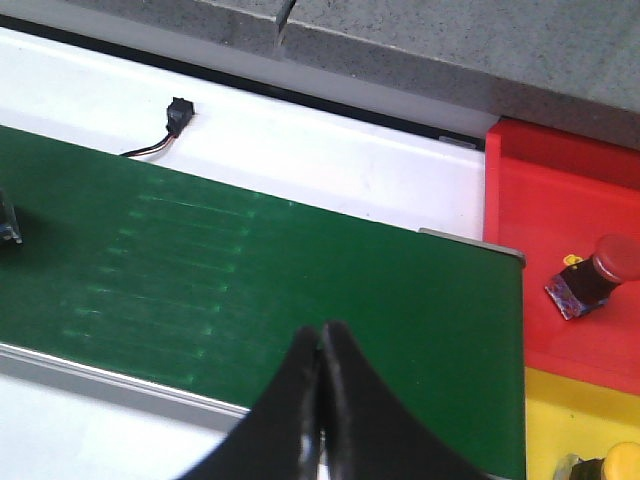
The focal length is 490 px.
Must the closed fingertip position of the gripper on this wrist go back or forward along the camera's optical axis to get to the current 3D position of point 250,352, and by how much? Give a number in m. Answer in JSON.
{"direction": "forward", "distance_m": 0.172}

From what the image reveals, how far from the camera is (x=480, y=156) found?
1.650 ft

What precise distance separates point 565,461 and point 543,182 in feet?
0.86

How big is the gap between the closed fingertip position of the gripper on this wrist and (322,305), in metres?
0.20

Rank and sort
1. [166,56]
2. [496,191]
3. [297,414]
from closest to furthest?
[297,414]
[496,191]
[166,56]

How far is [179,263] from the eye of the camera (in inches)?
12.37

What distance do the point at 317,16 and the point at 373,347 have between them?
0.30 meters

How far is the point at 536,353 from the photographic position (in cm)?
35.3

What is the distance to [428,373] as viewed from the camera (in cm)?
29.6

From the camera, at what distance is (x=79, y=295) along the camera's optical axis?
29.4 centimetres

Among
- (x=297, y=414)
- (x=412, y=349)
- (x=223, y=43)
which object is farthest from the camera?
(x=223, y=43)

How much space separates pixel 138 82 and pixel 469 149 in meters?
0.34

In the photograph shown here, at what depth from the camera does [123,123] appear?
46.8cm

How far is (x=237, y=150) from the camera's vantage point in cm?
46.7

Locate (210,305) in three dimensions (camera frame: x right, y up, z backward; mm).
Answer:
(-65, -47, -301)

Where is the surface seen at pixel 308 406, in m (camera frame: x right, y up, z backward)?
(-0.001, -0.028, -0.079)

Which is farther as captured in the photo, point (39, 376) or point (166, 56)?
point (166, 56)

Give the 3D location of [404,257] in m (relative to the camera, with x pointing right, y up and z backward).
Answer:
(0.060, -0.020, -0.338)

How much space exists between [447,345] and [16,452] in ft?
0.90

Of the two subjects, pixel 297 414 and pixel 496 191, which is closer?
pixel 297 414

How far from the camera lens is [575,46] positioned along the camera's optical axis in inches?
18.36

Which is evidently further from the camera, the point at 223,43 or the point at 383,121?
the point at 383,121

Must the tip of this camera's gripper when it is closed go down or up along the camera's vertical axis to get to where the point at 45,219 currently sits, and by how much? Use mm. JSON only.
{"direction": "up", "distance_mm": 38}

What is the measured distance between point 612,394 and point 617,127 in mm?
231

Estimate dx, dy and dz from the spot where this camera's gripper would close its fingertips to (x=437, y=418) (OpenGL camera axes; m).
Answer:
(0.065, -0.076, -0.165)

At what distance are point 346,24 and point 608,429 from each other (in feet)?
1.26

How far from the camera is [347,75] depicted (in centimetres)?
46.1
